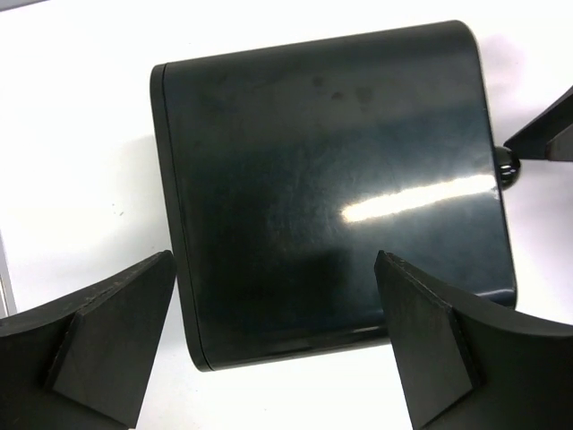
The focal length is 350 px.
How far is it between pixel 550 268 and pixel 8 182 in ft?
1.94

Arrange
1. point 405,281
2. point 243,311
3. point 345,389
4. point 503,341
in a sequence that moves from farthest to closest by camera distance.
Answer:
point 345,389 > point 243,311 > point 405,281 > point 503,341

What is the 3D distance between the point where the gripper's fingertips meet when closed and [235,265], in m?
0.05

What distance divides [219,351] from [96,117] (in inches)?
12.18

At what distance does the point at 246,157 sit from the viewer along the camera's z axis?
195 millimetres

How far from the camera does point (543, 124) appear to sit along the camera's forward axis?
0.25 m

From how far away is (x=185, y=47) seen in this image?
380mm

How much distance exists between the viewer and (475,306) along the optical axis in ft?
0.28

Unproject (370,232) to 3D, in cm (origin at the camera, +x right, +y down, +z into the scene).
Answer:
(4.4, 0.9, 19.4)

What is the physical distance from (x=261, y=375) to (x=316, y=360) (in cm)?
6.1

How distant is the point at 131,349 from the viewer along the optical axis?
0.355 ft

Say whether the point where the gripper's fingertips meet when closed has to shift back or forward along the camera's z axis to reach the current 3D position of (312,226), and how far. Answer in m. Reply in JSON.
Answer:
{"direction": "forward", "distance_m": 0.045}

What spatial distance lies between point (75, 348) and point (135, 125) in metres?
0.34

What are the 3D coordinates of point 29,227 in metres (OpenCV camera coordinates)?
(-0.283, 0.013, 0.377)

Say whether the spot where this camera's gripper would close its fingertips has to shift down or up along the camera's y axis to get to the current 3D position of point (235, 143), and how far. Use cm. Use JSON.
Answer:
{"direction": "up", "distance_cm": 5.8}

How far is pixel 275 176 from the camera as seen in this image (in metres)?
0.20

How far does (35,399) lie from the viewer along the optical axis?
0.07m

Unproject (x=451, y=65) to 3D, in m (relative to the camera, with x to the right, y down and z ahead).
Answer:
(0.091, -0.084, 0.195)

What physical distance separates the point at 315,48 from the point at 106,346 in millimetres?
181

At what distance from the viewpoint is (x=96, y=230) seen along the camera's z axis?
1.236ft

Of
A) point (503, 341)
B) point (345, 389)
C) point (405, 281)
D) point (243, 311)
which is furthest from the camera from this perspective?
point (345, 389)

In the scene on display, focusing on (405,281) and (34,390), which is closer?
(34,390)

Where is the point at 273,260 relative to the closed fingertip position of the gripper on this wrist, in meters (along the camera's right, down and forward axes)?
(-0.002, 0.006, 0.045)

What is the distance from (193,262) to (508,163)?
201 mm

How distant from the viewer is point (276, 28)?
37.9cm

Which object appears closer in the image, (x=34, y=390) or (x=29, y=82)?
(x=34, y=390)
